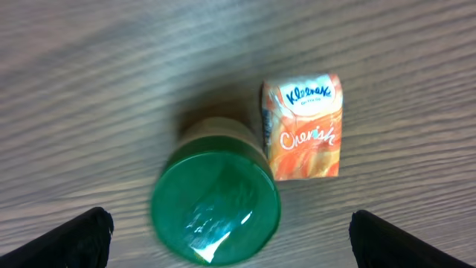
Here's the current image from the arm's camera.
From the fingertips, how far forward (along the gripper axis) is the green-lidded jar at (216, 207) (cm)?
1.9

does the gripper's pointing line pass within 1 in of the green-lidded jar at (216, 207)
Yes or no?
yes

